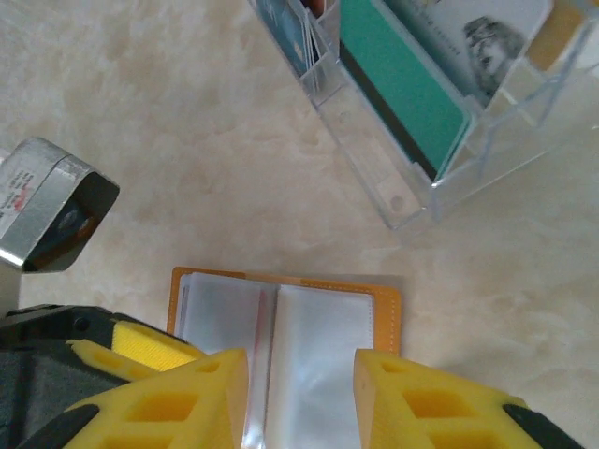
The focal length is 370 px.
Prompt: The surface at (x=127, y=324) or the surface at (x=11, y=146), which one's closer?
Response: surface at (x=127, y=324)

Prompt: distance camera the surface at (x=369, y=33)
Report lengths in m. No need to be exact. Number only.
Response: 0.15

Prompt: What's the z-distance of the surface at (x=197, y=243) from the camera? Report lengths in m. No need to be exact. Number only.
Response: 0.26

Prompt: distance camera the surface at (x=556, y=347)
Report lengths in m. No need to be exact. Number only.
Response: 0.15

